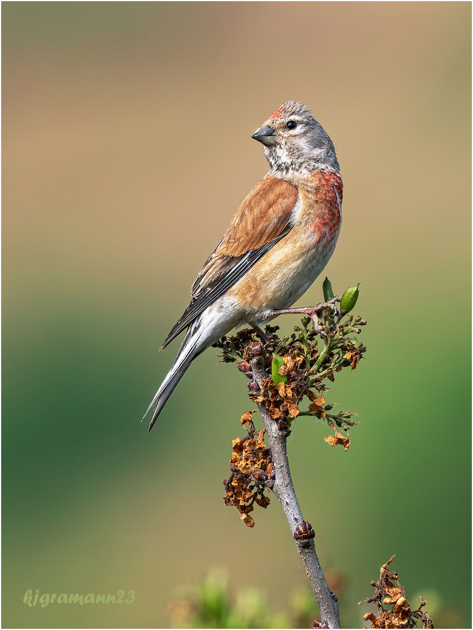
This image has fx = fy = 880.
Range to the bird at pixel column 266, row 242? Tell me briefly.
Answer: The z-distance from the camera to the bird at pixel column 266, row 242 is 32.4 centimetres.
Find the depth of the spot at pixel column 232, row 269. Tell me briefly.
Answer: Measured from the camera, the spot at pixel column 232, row 269 is 32.2 centimetres away.
Determine whether the spot at pixel column 288, row 178 is located at a distance greater than 43 centimetres from the camera. (yes/no)
Answer: No
Tell me the distance from the viewpoint to the spot at pixel column 316, row 164. Tell me briefly.
Answer: The range from the camera to the spot at pixel column 316, row 164 is 34.2 centimetres.
Give me the depth of the spot at pixel column 260, row 310. Tell me briefly.
Answer: The camera sees the spot at pixel column 260, row 310 at a depth of 32.0 centimetres.
